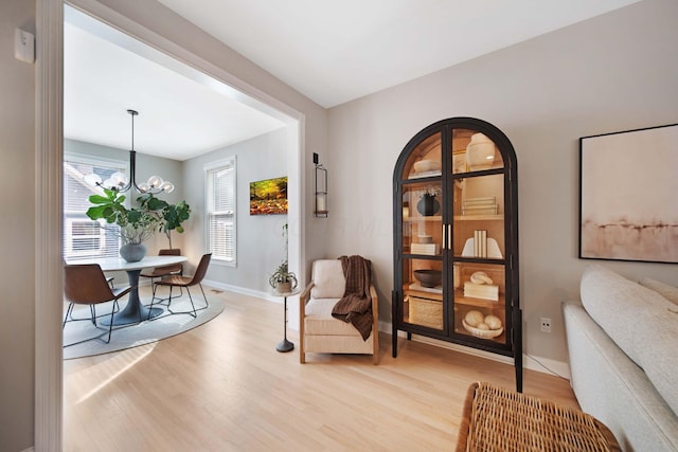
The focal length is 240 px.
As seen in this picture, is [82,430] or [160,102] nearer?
[82,430]

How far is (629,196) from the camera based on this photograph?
5.36 feet

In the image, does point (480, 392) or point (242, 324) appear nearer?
point (480, 392)

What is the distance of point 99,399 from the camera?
1.67 meters

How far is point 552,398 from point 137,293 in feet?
14.1

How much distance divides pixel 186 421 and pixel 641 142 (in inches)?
134

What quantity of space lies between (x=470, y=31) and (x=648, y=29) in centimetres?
110

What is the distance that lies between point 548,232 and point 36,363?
10.5 feet

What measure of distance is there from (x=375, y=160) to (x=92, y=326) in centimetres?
382

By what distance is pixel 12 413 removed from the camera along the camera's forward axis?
1.12 metres

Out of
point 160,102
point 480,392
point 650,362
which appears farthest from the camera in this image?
point 160,102

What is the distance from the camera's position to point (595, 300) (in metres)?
1.24

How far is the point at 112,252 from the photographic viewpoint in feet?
14.7

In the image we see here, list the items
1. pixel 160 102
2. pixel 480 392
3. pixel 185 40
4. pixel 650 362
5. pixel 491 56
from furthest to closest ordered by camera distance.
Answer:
pixel 160 102, pixel 491 56, pixel 185 40, pixel 480 392, pixel 650 362

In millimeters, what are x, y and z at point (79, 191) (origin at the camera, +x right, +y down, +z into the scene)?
(-4388, -592, 4129)

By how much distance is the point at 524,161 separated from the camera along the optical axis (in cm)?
197

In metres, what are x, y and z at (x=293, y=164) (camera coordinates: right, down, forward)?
(-0.51, -0.70, 2.78)

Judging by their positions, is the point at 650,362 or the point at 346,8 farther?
the point at 346,8

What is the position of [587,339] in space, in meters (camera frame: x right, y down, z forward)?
(1.20, 0.55, 1.17)

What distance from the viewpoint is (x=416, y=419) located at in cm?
149

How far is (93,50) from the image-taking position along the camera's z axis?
2018 millimetres

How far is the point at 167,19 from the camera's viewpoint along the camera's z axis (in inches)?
65.6

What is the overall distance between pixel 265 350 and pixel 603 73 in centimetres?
349
